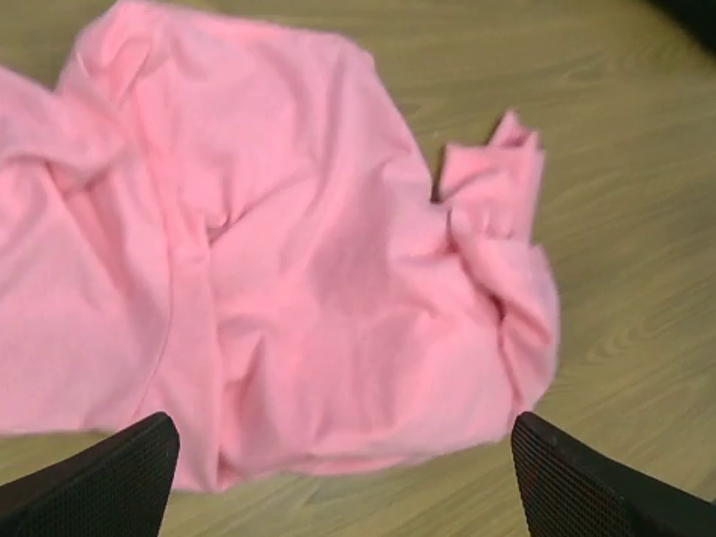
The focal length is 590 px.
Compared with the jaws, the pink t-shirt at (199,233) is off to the left.
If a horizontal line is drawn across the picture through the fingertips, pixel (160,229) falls above it.
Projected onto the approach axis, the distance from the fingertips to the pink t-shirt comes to 16.2 centimeters.
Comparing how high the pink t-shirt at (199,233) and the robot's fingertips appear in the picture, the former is higher.
